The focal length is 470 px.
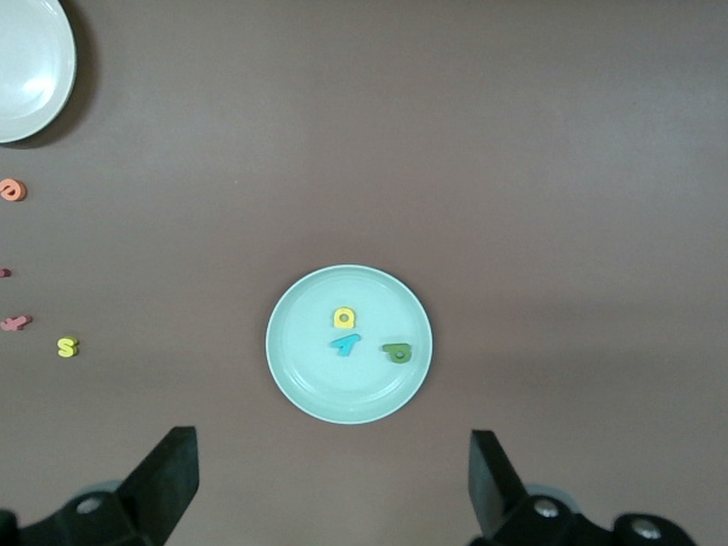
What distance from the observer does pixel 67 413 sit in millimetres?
601

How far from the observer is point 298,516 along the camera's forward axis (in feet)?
2.027

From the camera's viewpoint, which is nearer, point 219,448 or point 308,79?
point 308,79

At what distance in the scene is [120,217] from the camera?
559 millimetres

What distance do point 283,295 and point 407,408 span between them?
0.215 meters

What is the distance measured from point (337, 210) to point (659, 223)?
0.386 m

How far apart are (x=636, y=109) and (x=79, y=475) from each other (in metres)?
0.836

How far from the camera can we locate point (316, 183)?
0.548m

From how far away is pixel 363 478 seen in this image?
0.607 m

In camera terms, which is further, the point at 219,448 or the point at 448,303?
the point at 219,448

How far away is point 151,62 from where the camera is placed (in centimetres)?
52.9

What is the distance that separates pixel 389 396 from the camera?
576 mm

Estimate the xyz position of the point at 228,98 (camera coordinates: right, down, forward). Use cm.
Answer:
(-15.7, -20.1, 53.4)

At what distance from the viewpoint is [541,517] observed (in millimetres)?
100

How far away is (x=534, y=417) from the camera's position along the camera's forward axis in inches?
23.16

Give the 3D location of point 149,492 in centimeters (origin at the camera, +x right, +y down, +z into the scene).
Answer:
(-5.5, 5.6, 11.7)

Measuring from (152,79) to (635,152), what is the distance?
56.8cm

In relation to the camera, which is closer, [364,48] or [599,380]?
[364,48]

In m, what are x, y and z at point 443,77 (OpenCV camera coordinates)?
(0.091, -0.224, 0.526)

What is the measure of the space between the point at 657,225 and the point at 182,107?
580 mm

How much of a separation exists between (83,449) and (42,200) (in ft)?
1.066
